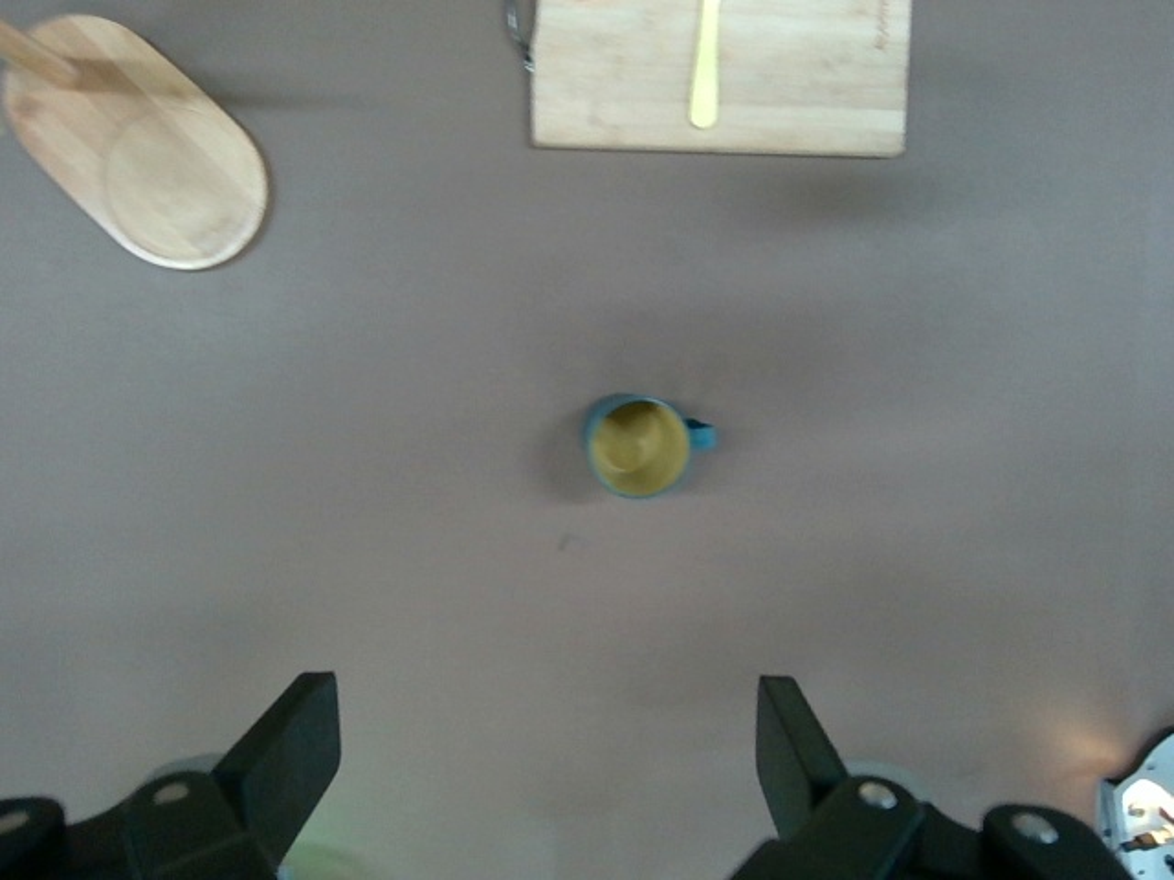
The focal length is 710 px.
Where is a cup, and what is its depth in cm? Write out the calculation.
Location: (642, 444)
Edge pixels: (586, 418), (686, 472)
Size in the image = √((686 − 586)² + (472 − 418)²) = 114 px
Real size ≈ 10.0 cm
Depth = focal length × real size / size in the image = 710 × 10.0 / 114 = 62.3 cm
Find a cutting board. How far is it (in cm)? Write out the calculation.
Location: (813, 72)
Edge pixels: (532, 78), (907, 78)
Size in the image = 907 − 532 = 375 px
Real size ≈ 33.0 cm
Depth = focal length × real size / size in the image = 710 × 33.0 / 375 = 62.5 cm
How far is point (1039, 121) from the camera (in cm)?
65.9
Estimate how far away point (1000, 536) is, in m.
0.711
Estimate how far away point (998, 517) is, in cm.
70.9
